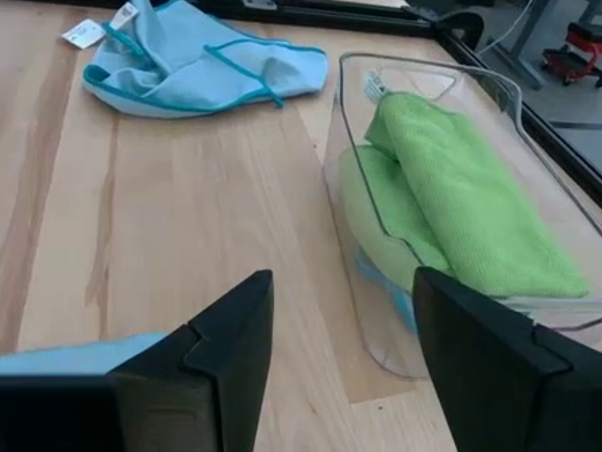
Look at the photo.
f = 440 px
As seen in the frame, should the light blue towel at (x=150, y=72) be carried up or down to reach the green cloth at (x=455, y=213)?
Down.

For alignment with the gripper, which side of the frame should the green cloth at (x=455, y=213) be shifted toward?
Left.

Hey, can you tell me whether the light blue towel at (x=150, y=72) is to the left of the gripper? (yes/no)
Yes.

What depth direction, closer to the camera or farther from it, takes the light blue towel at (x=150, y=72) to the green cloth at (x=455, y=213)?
Closer.

